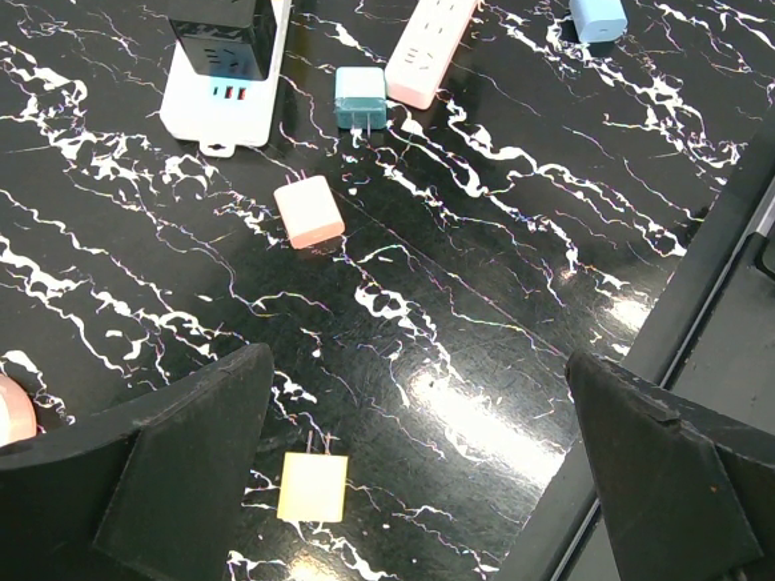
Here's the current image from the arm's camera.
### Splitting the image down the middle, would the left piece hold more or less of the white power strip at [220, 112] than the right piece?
more

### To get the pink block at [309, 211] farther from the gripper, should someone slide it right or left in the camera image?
left

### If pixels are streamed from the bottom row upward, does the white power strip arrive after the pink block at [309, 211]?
yes

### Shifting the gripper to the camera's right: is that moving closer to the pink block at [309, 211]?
no

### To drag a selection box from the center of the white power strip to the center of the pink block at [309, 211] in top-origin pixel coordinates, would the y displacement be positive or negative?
positive

